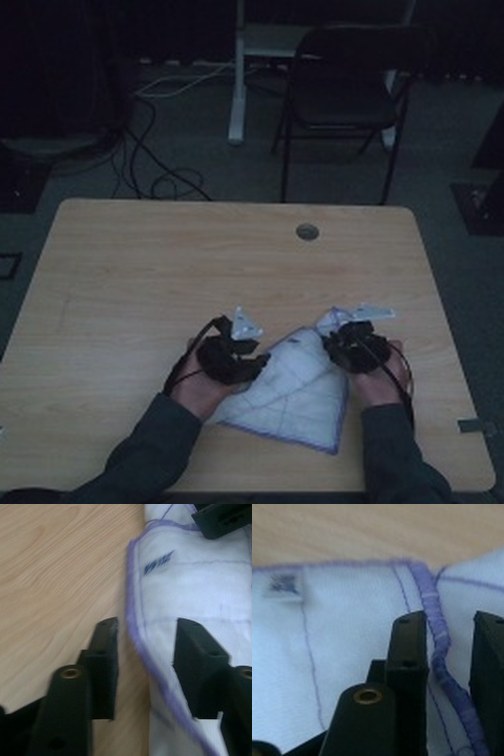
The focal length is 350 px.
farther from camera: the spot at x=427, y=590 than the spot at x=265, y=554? no
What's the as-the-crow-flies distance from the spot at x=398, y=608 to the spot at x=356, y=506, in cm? 9.1 cm
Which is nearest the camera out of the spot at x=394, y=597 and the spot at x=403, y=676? the spot at x=403, y=676
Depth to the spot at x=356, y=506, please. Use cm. 17.7 cm
